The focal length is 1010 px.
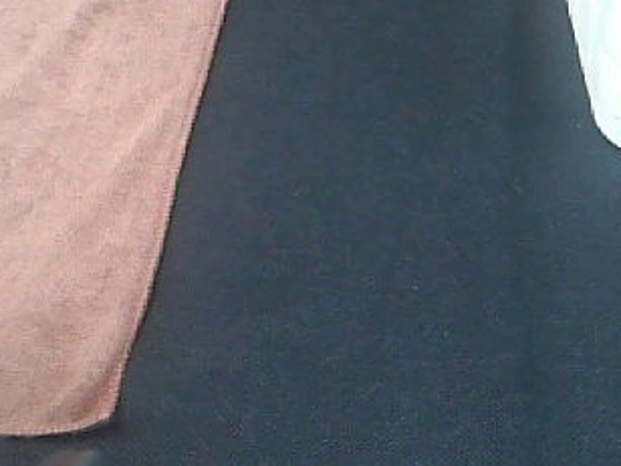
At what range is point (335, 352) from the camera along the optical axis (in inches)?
16.05

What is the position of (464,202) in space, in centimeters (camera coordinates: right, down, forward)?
(7.0, -1.4, 45.6)

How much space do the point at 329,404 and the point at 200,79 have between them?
20.2cm

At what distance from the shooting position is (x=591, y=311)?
0.413 meters

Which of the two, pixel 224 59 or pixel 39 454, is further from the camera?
pixel 224 59

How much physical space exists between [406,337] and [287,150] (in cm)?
12.1

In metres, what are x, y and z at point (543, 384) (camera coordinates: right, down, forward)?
(0.092, 0.060, 0.392)

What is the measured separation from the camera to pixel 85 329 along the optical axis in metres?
0.422

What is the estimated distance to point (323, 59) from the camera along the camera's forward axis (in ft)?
1.723

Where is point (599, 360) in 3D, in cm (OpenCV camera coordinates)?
(11.7, 5.1, 39.7)

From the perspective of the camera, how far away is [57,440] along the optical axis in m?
0.389

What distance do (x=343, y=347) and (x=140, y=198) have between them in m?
0.125

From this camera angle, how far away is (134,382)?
15.92 inches

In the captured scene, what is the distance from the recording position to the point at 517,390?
1.281 ft

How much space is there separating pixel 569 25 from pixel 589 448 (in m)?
0.256

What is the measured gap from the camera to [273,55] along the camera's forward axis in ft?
1.731

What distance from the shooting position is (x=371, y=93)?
507 mm

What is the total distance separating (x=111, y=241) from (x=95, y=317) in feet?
0.136

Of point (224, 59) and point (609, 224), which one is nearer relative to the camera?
point (609, 224)

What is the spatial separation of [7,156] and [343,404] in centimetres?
20.7

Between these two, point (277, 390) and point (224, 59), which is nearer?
point (277, 390)
